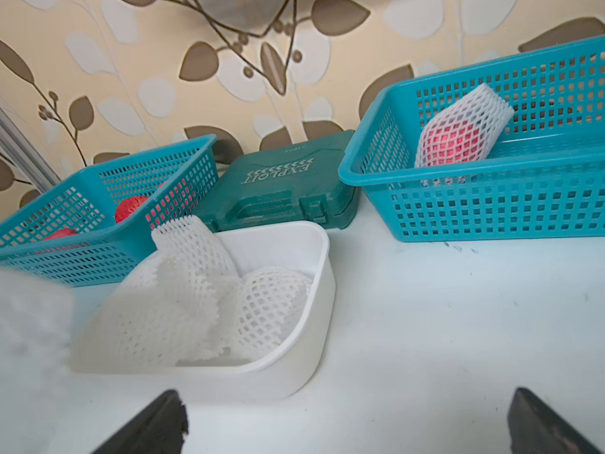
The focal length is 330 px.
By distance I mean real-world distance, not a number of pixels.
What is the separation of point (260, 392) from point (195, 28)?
1.667 feet

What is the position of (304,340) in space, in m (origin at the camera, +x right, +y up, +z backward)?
(0.003, -0.084, -0.259)

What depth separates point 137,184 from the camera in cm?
69.8

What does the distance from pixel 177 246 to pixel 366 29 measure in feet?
1.245

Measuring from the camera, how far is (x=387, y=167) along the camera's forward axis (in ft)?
1.330

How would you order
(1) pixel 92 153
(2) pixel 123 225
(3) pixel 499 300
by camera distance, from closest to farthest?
(3) pixel 499 300 → (2) pixel 123 225 → (1) pixel 92 153

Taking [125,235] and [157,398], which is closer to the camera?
[157,398]

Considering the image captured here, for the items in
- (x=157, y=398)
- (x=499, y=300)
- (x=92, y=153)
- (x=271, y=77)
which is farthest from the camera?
(x=92, y=153)

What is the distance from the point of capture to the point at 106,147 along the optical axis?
2.380 feet

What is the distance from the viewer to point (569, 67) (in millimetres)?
365

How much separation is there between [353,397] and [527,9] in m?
0.492

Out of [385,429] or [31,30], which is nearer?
[385,429]

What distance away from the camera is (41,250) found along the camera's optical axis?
48.7cm

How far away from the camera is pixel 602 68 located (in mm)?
351

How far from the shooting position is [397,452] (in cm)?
21.5

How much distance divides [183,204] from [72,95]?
358mm

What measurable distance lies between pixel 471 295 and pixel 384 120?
25.2 cm

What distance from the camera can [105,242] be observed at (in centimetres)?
44.7

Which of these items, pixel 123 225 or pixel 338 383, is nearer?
pixel 338 383

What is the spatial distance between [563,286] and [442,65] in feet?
1.131

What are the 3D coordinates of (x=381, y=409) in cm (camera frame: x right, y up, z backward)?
(6.1, -12.8, -24.0)

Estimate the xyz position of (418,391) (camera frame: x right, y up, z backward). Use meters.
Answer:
(0.090, -0.117, -0.239)

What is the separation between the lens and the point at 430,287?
30.4cm
